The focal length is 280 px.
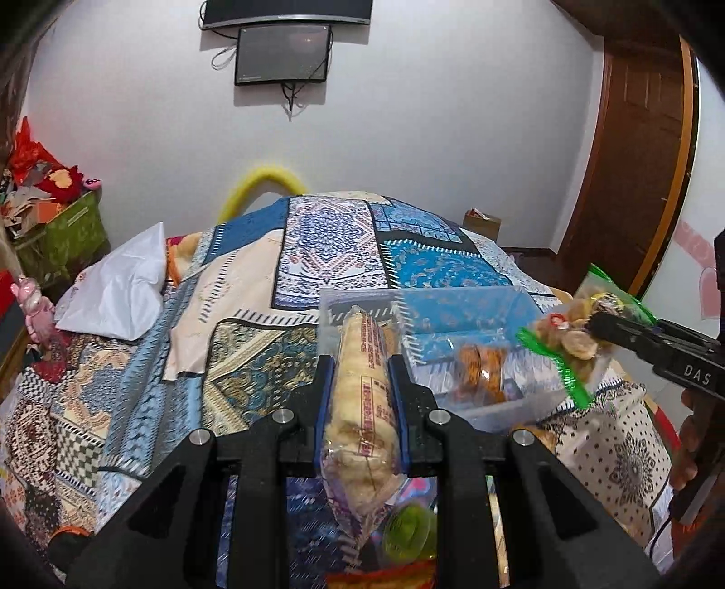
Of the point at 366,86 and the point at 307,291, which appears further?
the point at 366,86

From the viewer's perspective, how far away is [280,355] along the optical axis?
1.049 feet

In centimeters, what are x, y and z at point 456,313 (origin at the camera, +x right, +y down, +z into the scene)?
(11.8, 2.6, 34.1)

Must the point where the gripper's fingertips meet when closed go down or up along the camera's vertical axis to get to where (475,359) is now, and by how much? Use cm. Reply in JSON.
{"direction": "down", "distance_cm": 3.3}

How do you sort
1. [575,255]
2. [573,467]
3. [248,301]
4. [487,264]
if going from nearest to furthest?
[573,467]
[248,301]
[487,264]
[575,255]

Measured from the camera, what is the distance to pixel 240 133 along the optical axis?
1.027 m

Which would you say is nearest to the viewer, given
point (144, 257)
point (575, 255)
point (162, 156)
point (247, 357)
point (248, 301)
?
point (247, 357)

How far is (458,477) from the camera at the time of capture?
0.052 meters

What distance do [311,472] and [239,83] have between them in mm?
1297

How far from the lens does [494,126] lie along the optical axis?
4.099 ft

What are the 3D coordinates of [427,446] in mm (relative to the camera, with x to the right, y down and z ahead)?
(18, 43, 68)

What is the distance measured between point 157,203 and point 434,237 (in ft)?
4.444

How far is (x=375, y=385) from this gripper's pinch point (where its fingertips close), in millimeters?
38

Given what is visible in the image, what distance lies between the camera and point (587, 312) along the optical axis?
14.9cm

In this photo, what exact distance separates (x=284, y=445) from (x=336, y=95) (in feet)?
4.406

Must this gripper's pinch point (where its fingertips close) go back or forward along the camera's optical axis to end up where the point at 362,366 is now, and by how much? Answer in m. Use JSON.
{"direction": "back", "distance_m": 0.029}

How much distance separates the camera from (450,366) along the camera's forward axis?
12.25 inches

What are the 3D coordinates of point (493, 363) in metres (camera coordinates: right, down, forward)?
(0.134, 0.073, 0.260)

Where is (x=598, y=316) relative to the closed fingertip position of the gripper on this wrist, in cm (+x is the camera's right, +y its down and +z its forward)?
(16.1, -1.9, 0.9)

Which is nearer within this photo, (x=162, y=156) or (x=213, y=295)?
(x=213, y=295)

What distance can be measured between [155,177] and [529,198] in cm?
226.6

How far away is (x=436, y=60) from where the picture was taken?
97.7 cm

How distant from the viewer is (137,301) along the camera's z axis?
53.8cm

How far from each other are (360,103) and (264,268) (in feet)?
3.546

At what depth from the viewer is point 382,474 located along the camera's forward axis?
6.8 cm

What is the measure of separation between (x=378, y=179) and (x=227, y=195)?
76.2 cm
